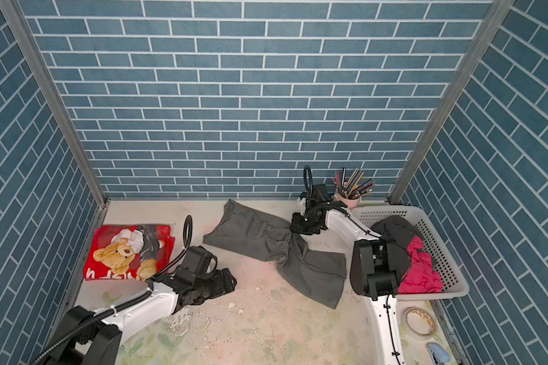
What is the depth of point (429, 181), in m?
1.063
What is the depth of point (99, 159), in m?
1.121
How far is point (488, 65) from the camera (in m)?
0.817
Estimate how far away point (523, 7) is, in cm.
72.1
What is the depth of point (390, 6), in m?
0.764
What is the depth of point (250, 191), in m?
1.251
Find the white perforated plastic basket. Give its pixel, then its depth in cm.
(454, 284), 91.4 cm
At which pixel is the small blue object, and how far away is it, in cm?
(439, 356), 82.5 cm
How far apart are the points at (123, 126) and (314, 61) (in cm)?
62.8
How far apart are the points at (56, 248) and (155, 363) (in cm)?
48.1
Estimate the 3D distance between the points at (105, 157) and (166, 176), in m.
0.227
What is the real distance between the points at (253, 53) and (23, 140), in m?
0.660
